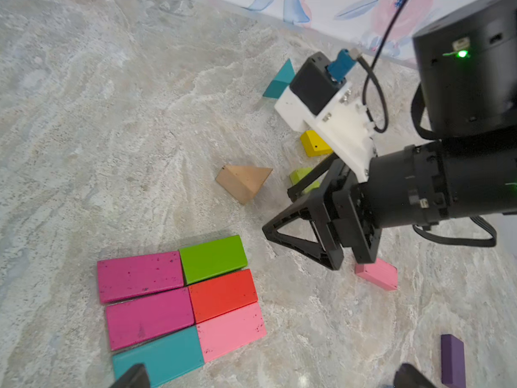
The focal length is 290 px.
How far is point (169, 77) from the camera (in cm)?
31.3
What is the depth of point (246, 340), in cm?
24.8
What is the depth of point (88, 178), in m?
0.239
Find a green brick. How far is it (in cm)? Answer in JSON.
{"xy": [213, 258], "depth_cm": 25.6}
